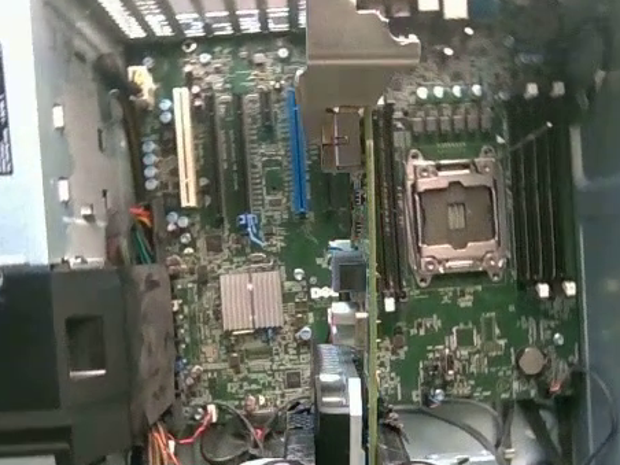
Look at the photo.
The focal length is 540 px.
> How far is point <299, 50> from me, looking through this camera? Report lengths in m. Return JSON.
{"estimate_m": 0.411}
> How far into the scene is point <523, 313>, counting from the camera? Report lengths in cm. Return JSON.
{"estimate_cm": 40.7}
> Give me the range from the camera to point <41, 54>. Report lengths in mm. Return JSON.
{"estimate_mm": 273}
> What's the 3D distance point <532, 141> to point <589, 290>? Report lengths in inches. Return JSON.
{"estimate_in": 4.7}
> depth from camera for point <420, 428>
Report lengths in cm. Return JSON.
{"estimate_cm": 40.6}
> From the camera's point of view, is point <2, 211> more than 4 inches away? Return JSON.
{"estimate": true}
